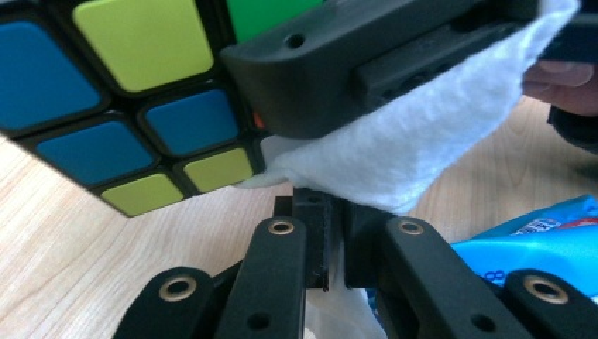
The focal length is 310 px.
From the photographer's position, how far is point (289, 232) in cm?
8.4

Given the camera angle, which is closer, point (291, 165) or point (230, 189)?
point (291, 165)

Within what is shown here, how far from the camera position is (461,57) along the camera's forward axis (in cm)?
4.8

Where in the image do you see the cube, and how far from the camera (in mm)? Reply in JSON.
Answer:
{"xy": [126, 105], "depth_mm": 45}

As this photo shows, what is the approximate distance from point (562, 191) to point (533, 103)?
0.07 meters

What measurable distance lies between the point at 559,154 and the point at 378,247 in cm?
20.3

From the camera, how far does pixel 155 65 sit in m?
0.04

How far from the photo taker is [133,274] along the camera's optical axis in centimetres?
14.5

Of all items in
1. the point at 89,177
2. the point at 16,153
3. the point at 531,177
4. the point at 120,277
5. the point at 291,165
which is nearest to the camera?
the point at 89,177

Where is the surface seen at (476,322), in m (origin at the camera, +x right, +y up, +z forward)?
(0.032, -0.028, 0.056)

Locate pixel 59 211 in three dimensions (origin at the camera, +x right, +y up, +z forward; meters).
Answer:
(-0.123, -0.021, 0.156)

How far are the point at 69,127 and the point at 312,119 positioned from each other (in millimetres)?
35

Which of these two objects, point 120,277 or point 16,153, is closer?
point 120,277

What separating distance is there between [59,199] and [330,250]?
5.80 inches

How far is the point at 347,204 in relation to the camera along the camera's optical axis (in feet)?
0.31

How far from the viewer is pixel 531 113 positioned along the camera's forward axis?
0.23 meters

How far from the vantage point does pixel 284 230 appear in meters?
0.09

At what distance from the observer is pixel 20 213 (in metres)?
0.15
